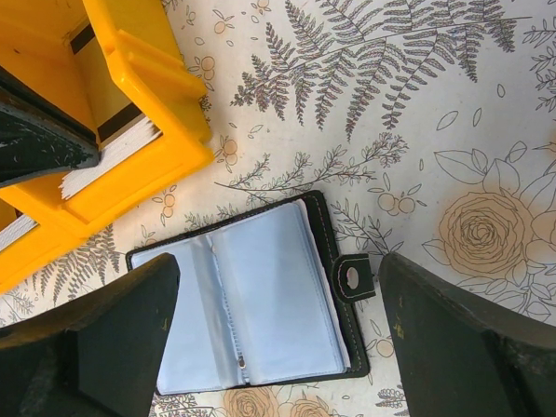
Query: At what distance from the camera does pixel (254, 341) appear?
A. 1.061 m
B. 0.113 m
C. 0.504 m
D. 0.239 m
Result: D
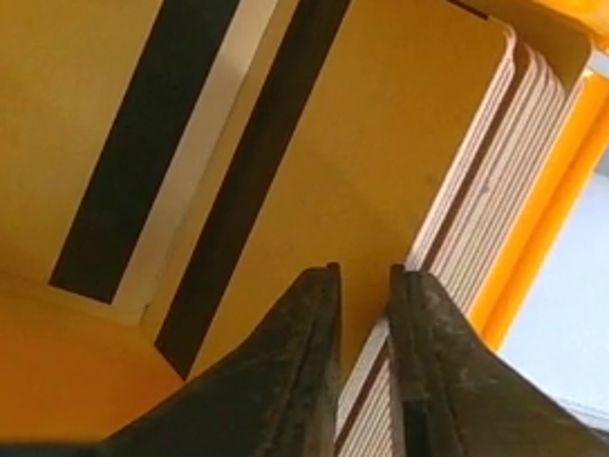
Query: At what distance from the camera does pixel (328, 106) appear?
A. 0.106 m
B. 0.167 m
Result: B
